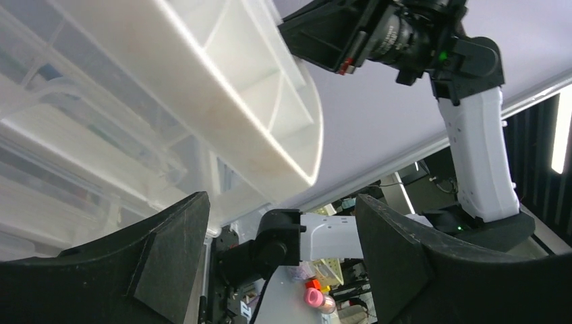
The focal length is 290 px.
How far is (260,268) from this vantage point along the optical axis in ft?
1.406

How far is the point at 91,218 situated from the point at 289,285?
0.517 m

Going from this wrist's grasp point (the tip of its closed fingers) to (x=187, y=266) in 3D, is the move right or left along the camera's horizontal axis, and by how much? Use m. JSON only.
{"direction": "left", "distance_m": 0.037}

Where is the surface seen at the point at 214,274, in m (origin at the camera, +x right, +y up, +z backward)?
(-0.108, -0.167, -0.436)

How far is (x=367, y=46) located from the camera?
11.97 inches

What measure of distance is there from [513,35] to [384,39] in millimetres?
592

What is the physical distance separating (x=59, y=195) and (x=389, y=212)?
31.2cm

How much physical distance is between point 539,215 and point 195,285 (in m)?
4.331

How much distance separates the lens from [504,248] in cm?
39.1

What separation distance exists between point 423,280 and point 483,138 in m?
0.372

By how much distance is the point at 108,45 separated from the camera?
0.400ft

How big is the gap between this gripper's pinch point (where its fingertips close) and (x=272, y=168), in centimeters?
4.6

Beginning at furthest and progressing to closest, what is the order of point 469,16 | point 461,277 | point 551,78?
point 551,78, point 469,16, point 461,277

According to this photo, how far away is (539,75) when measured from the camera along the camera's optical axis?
2.370 feet

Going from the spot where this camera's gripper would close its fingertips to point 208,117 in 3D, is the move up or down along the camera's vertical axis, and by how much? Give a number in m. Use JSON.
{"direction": "up", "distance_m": 0.042}

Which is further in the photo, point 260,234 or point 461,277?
point 260,234

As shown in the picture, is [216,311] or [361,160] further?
[361,160]

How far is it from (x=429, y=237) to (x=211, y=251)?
1.421 ft

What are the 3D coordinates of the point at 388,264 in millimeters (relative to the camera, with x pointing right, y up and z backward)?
(36, -36, -103)

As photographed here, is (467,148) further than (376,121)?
No

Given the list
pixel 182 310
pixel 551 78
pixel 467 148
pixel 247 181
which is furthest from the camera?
pixel 551 78

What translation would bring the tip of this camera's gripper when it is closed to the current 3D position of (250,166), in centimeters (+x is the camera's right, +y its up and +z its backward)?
(-2.0, 1.6, -3.9)

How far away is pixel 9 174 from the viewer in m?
0.251

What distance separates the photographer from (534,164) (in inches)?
124.11

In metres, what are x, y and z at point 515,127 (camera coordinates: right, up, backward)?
(2.506, 0.388, -3.144)

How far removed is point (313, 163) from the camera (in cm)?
22.9

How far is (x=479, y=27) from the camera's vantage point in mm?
671
